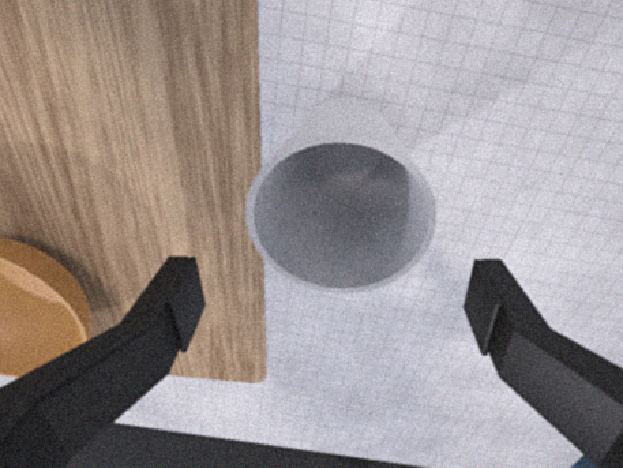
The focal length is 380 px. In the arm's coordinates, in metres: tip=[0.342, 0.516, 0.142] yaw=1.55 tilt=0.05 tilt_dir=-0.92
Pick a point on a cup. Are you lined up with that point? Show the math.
Cup: pixel (341, 202)
Spot straight below the gripper: (344, 138)
Error right in the image ≈ 0.000 m
Error up in the image ≈ -0.030 m
Image right, in the arm's axes = (cos(yaw), sin(yaw)) = (cos(1.55), sin(1.55)) = (0.021, 1.000)
Image up, in the arm's axes = (-sin(yaw), cos(yaw)) = (-1.000, 0.021)
Move = error right * image right + error up * image up = 0.000 * (0.021, 1.000) + (-0.030) * (-1.000, 0.021) = (0.030, -0.001) m
Goal = tip + move = (0.342, 0.516) + (0.030, -0.001) = (0.372, 0.515) m
Length of the move = sqrt(0.030^2 + (-0.001)^2) = 0.030 m
Lined up (within 0.02 m)? 0.030 >= 0.02, so no
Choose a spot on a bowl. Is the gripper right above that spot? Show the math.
Bowl: pixel (27, 309)
Spot straight below the gripper: (344, 138)
Error right in the image ≈ -0.248 m
Error up in the image ≈ -0.150 m
Image right, in the arm's axes = (cos(yaw), sin(yaw)) = (cos(1.55), sin(1.55)) = (0.021, 1.000)
Image up, in the arm's axes = (-sin(yaw), cos(yaw)) = (-1.000, 0.021)
Move = error right * image right + error up * image up = -0.248 * (0.021, 1.000) + (-0.150) * (-1.000, 0.021) = (0.145, -0.251) m
Goal = tip + move = (0.342, 0.516) + (0.145, -0.251) = (0.487, 0.265) m
Length of the move = sqrt(0.145^2 + (-0.251)^2) = 0.290 m
Lined up (within 0.02 m)? 0.290 >= 0.02, so no
